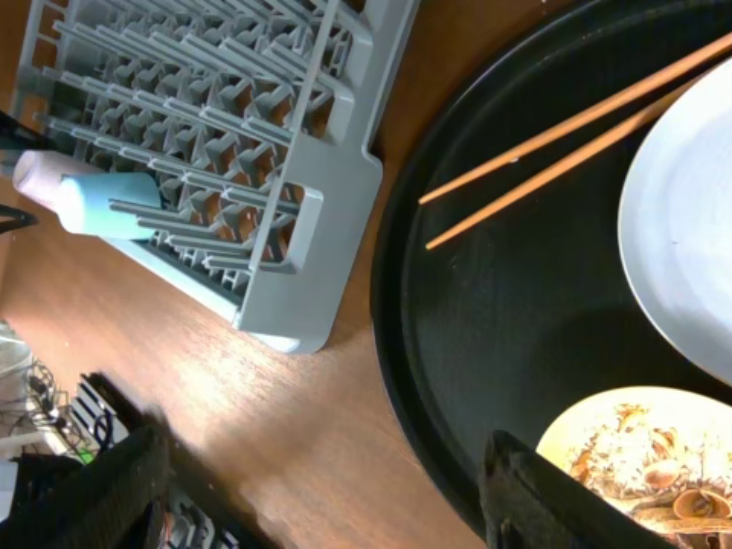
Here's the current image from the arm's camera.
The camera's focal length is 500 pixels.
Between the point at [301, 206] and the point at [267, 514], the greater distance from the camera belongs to the point at [267, 514].
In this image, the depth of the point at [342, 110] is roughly 14 inches.
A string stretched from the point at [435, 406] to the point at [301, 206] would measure 7 inches.
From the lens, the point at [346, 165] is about 14 inches away.
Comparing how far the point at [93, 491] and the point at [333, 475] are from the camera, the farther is the point at [333, 475].
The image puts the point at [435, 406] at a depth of 14 inches.
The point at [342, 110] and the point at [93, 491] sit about 13 inches from each other.
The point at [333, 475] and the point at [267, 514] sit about 4 inches from each other.
